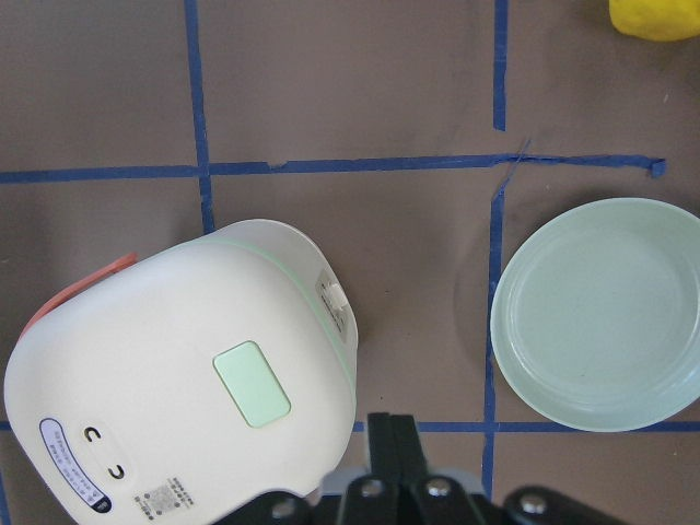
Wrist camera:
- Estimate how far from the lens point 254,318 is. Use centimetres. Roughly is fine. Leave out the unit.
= 26
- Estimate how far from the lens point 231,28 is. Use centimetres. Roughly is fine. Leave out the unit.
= 40
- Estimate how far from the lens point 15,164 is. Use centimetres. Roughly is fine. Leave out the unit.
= 43
